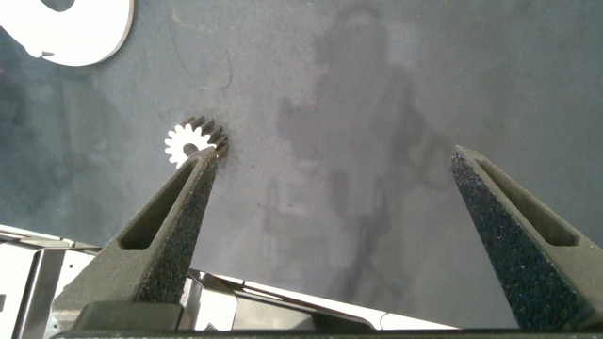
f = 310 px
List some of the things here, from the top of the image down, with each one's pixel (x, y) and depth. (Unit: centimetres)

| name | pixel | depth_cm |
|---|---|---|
| white ring-shaped part | [89, 32] | 26.6 |
| small metal gear | [195, 134] | 27.2 |
| silver metal frame | [37, 267] | 46.1 |

